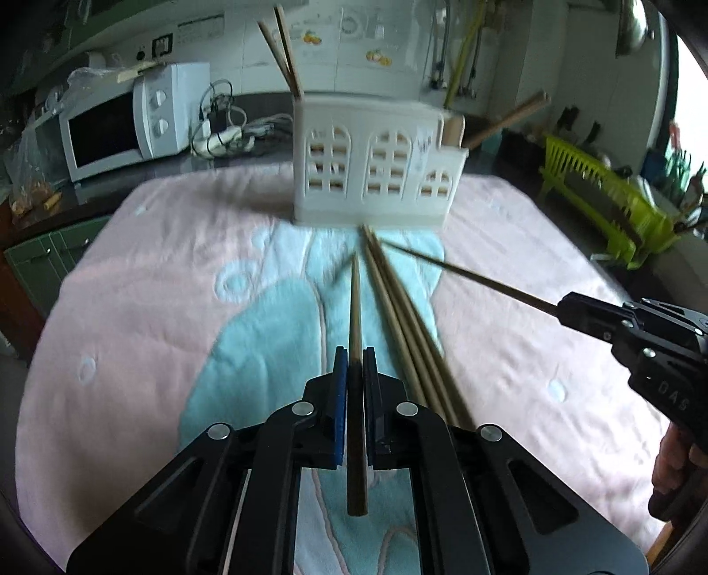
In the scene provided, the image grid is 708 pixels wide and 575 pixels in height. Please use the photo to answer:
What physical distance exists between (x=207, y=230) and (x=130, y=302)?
0.415 feet

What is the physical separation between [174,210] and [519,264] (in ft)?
1.54

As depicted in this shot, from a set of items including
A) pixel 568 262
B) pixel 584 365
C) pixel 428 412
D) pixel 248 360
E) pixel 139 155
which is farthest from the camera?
pixel 139 155

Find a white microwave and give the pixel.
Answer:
(128, 127)

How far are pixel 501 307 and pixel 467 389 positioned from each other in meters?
0.10

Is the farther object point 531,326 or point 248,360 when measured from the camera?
point 531,326

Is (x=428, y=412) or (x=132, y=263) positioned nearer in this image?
(x=428, y=412)

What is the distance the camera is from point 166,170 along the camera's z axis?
46.6cm

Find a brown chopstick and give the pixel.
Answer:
(355, 300)

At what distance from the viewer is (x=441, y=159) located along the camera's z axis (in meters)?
0.27

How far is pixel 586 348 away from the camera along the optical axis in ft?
0.70

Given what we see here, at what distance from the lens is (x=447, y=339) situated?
21.2 cm

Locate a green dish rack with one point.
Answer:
(606, 208)

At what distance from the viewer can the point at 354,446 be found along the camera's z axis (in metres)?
0.09

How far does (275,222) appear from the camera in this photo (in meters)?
0.30

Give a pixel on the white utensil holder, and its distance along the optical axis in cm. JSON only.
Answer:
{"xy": [375, 177], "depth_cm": 27.0}

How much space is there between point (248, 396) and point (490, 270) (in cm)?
27.3

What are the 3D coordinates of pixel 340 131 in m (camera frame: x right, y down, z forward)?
(-0.016, -0.148, 0.232)

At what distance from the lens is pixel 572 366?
198 mm

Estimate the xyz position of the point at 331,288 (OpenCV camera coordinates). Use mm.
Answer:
(-22, 2, 239)

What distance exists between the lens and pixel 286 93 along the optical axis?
75.3cm
